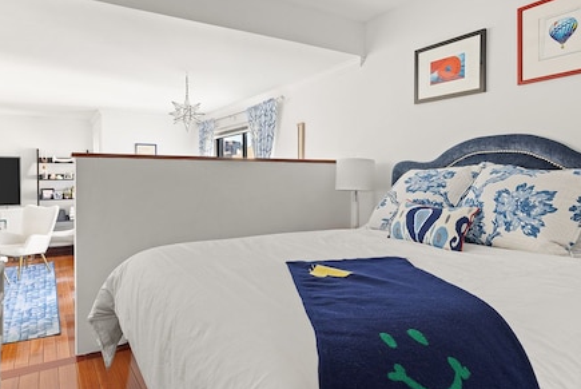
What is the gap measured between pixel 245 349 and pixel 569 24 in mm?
2536

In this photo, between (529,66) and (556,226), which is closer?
(556,226)

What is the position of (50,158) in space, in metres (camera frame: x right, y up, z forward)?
(-4.14, 0.62, 6.02)

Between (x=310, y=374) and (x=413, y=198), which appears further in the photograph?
(x=413, y=198)

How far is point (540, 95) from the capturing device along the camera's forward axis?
2.44 meters

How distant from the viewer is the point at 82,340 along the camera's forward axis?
2336mm

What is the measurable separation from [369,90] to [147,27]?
80.0 inches

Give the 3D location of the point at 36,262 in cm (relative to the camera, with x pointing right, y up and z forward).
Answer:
(-366, -98, 510)

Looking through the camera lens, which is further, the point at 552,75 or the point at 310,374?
the point at 552,75

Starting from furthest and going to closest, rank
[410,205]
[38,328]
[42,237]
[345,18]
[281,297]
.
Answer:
[42,237] → [345,18] → [38,328] → [410,205] → [281,297]

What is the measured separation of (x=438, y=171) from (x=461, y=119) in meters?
0.59

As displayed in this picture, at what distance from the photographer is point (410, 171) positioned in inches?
109

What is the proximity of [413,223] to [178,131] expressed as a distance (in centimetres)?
578

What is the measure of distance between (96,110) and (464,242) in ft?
19.5

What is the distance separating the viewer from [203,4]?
2.61m

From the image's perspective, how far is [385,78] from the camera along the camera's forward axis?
11.2 feet

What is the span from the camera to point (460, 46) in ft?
9.25

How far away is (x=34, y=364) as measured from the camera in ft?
7.20

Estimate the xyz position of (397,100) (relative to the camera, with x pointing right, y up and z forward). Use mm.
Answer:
(889, 802, 3289)

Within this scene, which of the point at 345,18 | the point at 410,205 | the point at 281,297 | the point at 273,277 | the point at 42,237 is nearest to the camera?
the point at 281,297

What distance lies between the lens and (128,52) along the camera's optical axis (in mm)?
3455

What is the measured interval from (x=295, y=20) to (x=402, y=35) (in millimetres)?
906

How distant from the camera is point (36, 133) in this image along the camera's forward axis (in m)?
5.93
